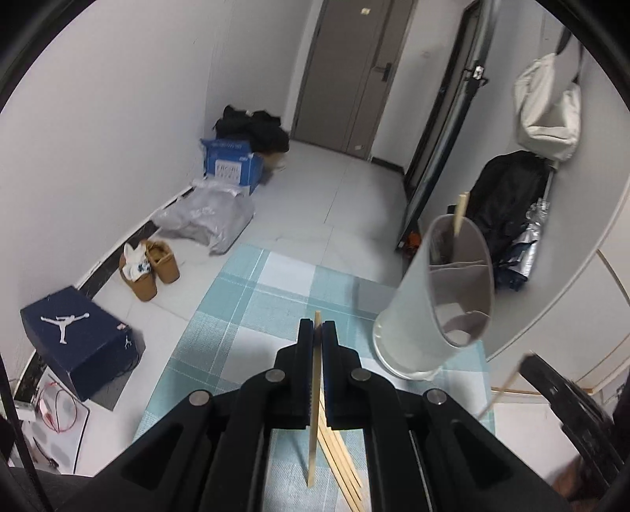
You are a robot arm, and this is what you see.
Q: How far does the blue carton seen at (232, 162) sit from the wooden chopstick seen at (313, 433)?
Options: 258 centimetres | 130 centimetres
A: 130 centimetres
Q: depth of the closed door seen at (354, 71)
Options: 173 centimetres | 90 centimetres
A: 173 centimetres
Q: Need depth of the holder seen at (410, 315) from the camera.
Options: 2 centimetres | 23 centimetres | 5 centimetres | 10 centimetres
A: 23 centimetres
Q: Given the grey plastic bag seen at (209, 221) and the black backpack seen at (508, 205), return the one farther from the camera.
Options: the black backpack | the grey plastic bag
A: the grey plastic bag
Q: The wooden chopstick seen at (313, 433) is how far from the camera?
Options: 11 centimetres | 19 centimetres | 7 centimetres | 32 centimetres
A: 11 centimetres
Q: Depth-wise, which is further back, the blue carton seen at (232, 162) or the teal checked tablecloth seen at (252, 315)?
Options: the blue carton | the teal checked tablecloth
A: the blue carton
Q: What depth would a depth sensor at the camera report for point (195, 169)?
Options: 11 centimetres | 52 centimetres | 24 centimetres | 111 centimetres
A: 111 centimetres
